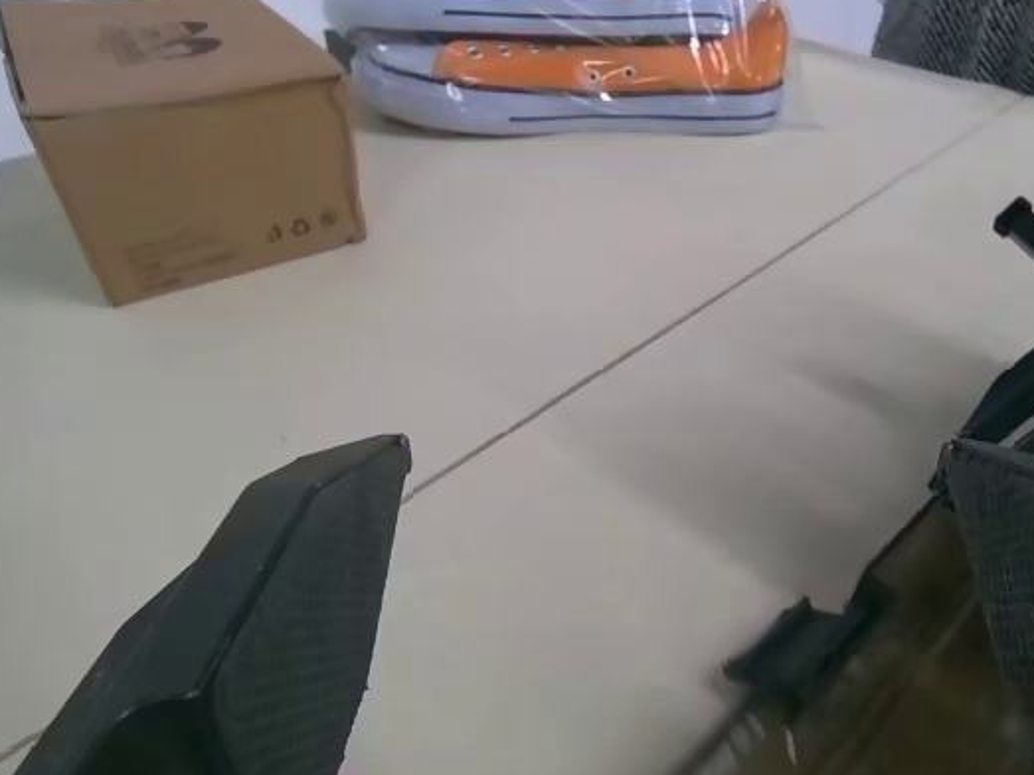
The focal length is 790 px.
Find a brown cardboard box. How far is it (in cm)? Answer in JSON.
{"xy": [178, 125], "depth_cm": 31.7}
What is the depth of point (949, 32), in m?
0.73
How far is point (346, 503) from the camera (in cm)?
8.0
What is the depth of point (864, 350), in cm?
32.3
